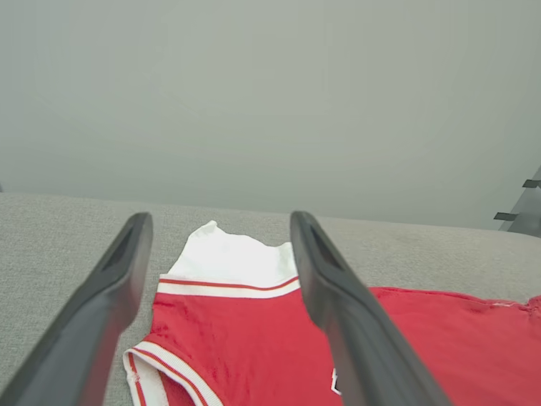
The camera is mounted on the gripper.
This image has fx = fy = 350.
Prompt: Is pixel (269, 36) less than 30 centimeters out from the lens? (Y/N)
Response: N

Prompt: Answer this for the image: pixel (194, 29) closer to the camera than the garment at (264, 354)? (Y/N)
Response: N

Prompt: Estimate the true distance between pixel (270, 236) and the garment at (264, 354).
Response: 17.9 centimeters

